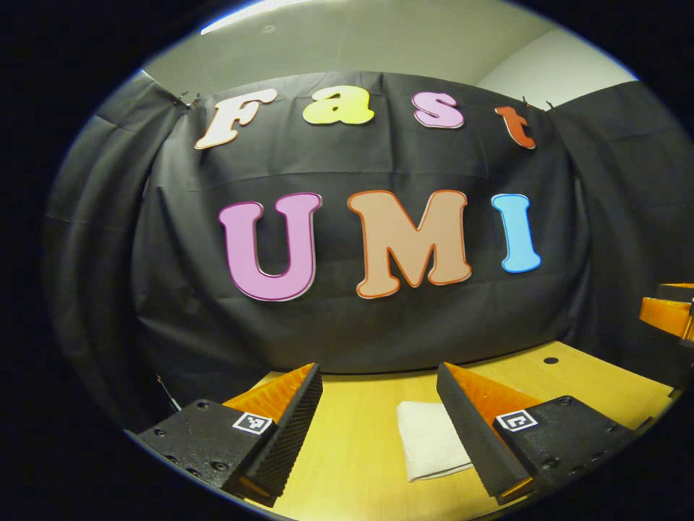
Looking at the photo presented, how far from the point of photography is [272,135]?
580 millimetres

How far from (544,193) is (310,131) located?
0.80 meters

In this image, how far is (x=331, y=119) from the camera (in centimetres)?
58.3

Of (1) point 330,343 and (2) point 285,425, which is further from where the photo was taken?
(1) point 330,343

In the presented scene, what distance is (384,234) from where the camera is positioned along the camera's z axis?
21.81 inches

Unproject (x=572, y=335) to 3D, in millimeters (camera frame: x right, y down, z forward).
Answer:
(839, 326, 510)

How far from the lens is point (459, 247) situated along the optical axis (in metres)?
0.56

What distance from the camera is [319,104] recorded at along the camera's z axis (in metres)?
0.58

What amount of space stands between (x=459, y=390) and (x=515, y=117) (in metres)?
1.06

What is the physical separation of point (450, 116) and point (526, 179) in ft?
1.18

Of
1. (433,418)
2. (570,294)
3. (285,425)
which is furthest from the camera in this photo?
(570,294)

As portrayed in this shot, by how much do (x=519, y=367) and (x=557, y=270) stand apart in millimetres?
385

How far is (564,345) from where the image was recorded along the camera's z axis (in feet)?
1.58

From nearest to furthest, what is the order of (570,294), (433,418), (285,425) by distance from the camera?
(285,425)
(433,418)
(570,294)

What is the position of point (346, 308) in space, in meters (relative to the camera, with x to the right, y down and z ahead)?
(-0.003, 0.138, 0.576)

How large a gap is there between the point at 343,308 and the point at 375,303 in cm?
8.4

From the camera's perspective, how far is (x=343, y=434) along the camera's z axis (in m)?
0.37

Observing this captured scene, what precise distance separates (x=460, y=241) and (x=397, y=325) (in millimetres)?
309

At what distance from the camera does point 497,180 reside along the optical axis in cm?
55.8

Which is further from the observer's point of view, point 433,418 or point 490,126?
point 490,126

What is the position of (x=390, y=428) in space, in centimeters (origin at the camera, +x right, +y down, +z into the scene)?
(7.6, 41.7, 37.2)

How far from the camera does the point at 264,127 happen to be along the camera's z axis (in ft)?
1.91

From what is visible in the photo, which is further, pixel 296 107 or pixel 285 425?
pixel 296 107
